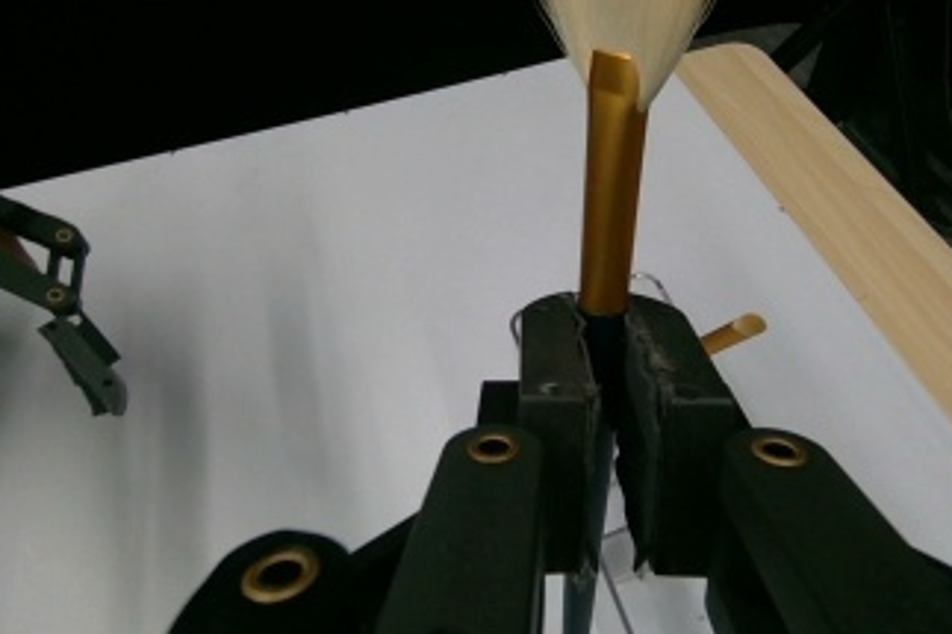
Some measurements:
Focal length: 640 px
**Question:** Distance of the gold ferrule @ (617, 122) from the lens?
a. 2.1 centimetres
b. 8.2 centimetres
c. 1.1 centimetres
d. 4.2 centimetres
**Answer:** b. 8.2 centimetres

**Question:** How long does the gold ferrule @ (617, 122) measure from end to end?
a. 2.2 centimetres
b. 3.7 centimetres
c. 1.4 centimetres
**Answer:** b. 3.7 centimetres

